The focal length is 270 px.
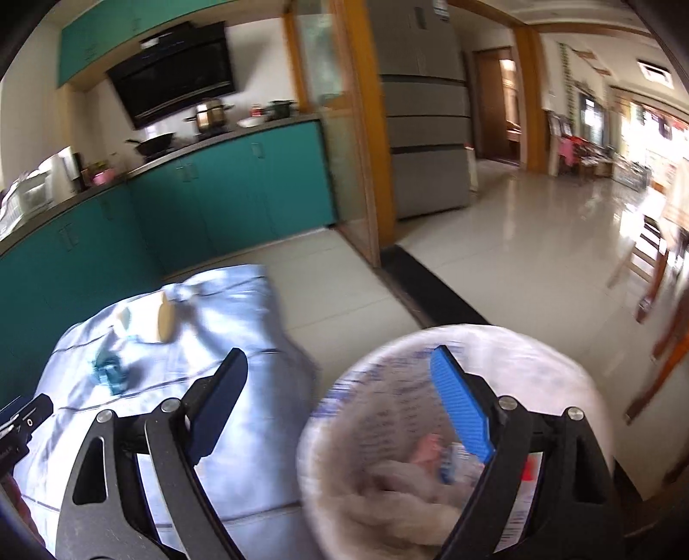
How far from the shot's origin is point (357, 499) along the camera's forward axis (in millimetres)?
170

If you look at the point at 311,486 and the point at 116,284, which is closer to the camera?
the point at 311,486

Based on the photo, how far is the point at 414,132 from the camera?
1.46 m

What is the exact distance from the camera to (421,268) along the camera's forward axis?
1255 millimetres

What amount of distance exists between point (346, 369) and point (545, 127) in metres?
4.11

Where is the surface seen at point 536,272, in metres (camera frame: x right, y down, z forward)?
(1.007, -0.034, 1.095)

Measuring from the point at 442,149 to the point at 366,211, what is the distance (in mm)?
876

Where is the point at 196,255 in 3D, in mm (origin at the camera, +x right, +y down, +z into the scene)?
(-965, -162, 1579)

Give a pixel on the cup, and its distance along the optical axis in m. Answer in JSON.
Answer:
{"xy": [162, 319], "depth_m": 0.309}

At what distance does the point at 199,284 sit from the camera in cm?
41.1

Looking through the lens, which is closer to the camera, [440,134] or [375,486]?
[375,486]

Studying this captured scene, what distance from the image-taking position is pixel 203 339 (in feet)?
0.95

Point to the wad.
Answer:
[108, 373]

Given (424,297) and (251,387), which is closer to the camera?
(251,387)

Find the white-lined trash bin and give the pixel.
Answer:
(573, 379)

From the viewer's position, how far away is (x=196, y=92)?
137.1cm

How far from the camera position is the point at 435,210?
1.78 metres

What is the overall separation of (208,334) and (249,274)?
14.3 centimetres

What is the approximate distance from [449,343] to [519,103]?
172.64 inches

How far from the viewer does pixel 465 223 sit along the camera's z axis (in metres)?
1.65

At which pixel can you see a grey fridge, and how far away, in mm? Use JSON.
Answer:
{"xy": [422, 129], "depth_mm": 1462}
